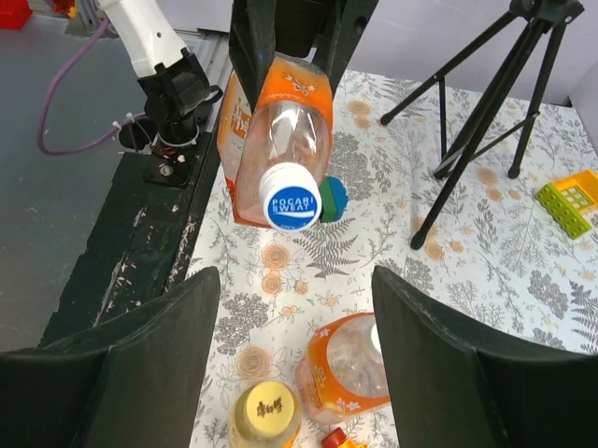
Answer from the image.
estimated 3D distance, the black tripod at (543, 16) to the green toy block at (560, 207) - 13.5 in
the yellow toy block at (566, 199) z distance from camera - 23.4 in
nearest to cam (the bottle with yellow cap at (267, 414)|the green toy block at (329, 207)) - The bottle with yellow cap
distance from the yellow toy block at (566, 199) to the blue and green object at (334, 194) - 15.3 in
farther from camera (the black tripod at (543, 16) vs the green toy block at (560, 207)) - The green toy block
